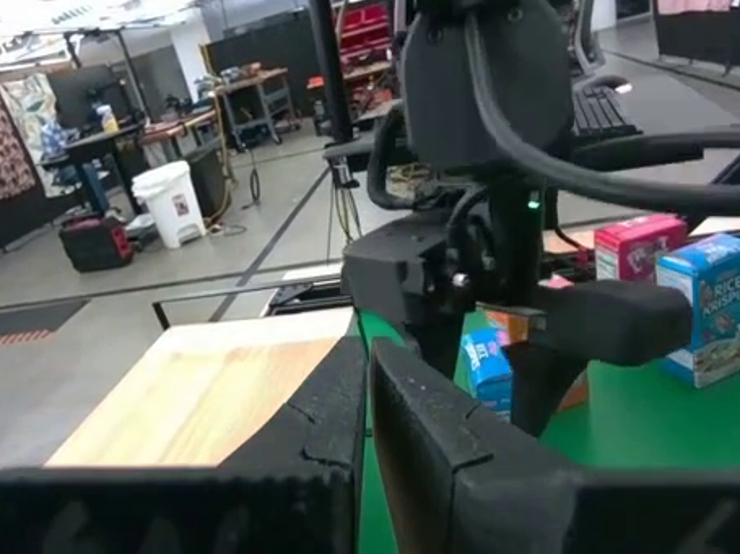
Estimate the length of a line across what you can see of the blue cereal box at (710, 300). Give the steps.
Physical size ≈ 13.2 cm
Edge pixels: (710, 238), (710, 382)
Apparent size = 382 - 238 = 144 px
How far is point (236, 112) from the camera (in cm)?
556.1
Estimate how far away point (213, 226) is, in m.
4.522
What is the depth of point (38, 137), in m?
5.528
